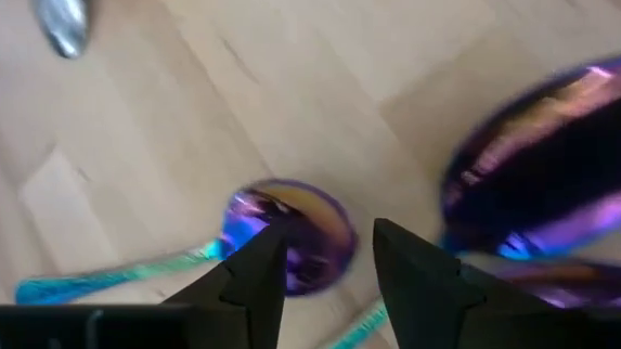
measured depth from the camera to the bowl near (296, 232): 11.6 centimetres
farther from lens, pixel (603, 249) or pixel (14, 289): pixel (14, 289)
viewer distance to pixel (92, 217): 17.5 centimetres
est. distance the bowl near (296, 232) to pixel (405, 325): 4.6 centimetres
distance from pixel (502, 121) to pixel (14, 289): 26.2 centimetres
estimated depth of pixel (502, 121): 10.5 centimetres
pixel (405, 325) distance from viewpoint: 8.4 centimetres
